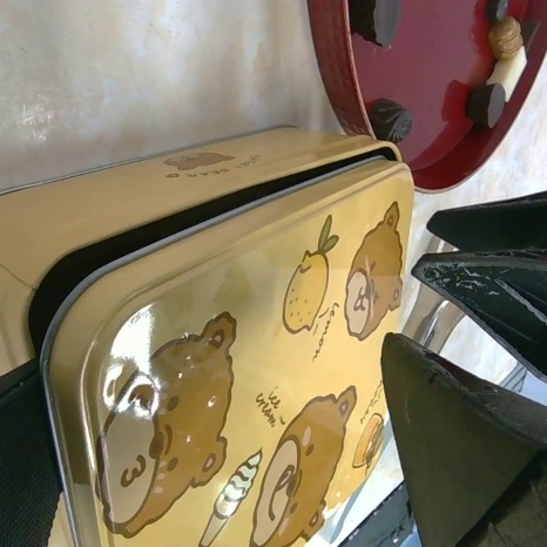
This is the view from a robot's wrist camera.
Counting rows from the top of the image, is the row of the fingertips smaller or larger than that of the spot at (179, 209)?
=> larger
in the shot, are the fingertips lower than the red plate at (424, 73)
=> yes
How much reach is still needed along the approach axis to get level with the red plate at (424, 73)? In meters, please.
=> approximately 0.234 meters
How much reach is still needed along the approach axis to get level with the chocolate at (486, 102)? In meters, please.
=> approximately 0.261 meters
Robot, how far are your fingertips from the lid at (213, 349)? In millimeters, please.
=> approximately 8 millimeters
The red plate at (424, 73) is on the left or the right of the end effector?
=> right
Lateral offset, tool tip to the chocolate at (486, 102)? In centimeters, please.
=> right 18.7 centimeters
